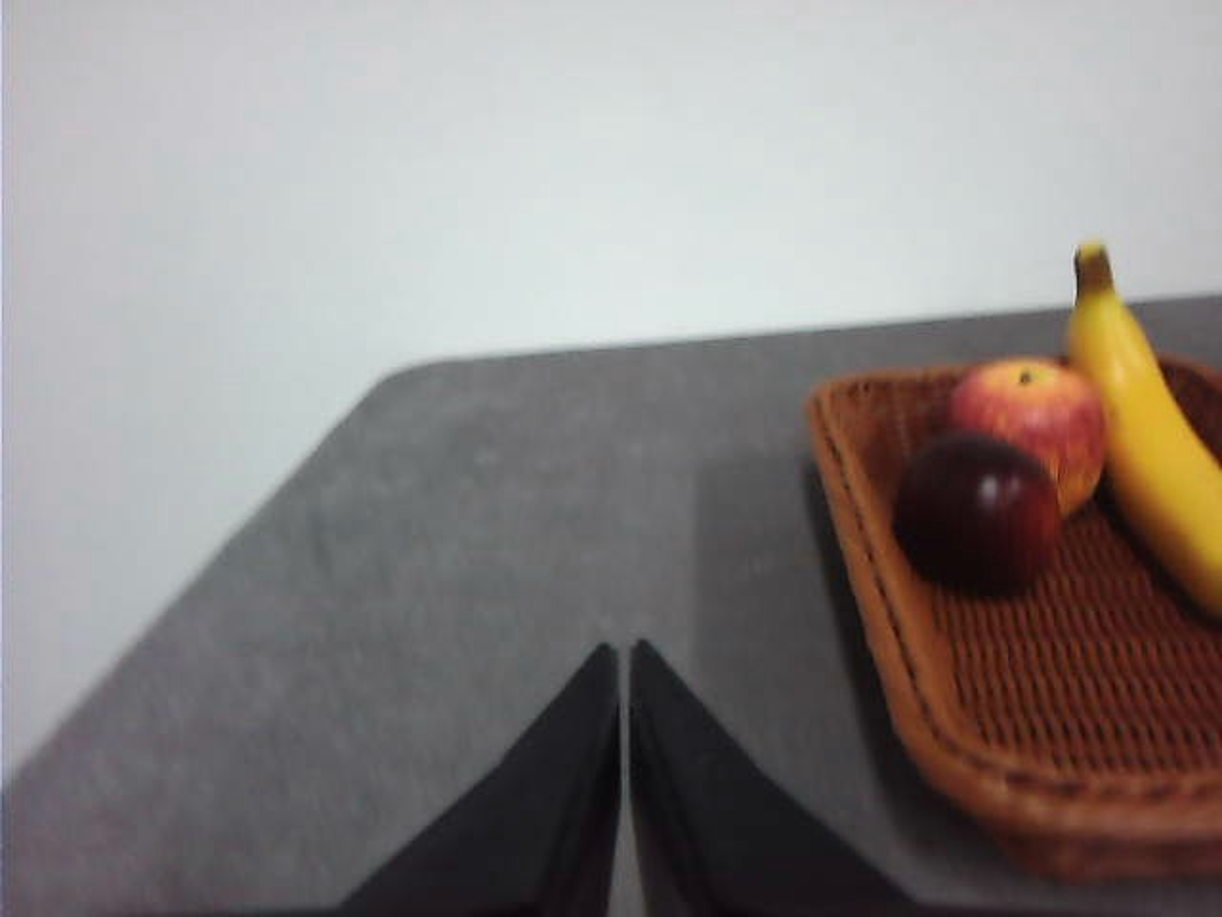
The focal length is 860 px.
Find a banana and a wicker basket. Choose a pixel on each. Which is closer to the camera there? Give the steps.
Banana: at (1165, 476), depth ~ 35.5 cm
Wicker basket: at (1058, 705), depth ~ 30.1 cm
Depths: 30.1 < 35.5
Closer to the camera: wicker basket
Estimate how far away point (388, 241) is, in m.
0.713
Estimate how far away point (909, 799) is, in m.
0.284
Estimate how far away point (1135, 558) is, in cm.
37.0
